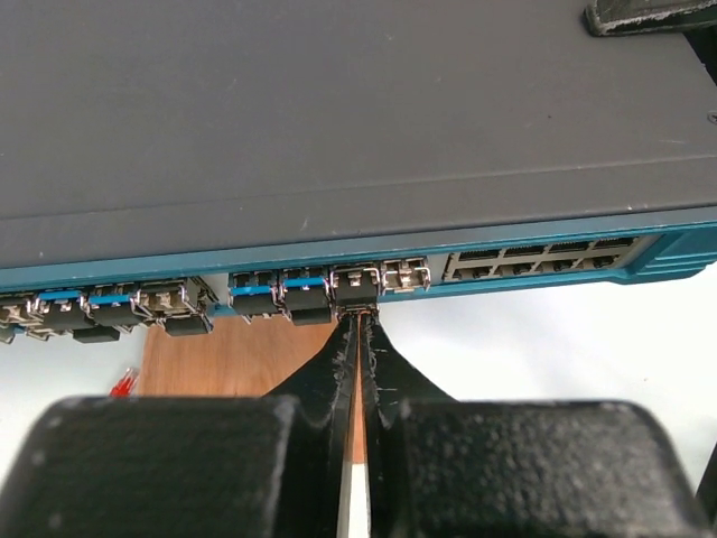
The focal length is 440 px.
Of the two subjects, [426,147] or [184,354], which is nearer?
[426,147]

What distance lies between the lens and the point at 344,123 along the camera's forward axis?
0.137 meters

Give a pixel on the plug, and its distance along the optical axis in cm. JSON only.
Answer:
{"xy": [356, 294], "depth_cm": 12.5}

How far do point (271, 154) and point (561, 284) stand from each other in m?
0.108

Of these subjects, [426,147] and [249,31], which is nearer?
[426,147]

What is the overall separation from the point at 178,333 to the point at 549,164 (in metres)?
0.125

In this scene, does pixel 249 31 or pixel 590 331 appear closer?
pixel 249 31

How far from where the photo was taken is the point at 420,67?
0.482 feet

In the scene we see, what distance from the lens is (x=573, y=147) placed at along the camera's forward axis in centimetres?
13.0

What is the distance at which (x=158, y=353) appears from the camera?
413 mm

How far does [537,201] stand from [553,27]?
77mm

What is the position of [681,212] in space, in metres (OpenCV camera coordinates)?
(0.088, -0.017, 0.120)

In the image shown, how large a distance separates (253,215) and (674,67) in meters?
0.144

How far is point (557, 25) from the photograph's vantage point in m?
0.155

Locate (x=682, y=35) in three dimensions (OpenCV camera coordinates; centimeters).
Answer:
(11.0, -8.1, 14.9)

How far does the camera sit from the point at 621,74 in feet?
0.466

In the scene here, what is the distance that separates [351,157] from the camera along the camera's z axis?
13.1 cm

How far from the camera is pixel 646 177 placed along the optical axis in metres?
0.124
